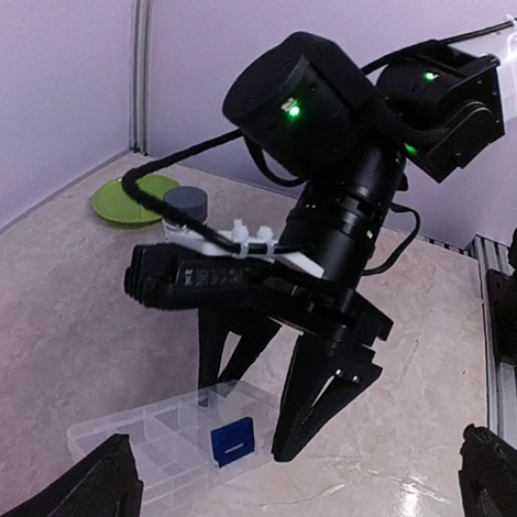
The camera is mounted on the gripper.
In the approach direction, what's the distance between the fingertips and the blue latch?
Answer:
5.4 centimetres
For alignment with the box near <168, 431>, what lateral step should the arm take?
Answer:
left by 6.3 centimetres
Relative to the TCP, is the blue latch off to the right? Return a boolean.
Answer:
false
For this image, determine the depth of the box near <168, 431>.
Answer:
17.6 centimetres
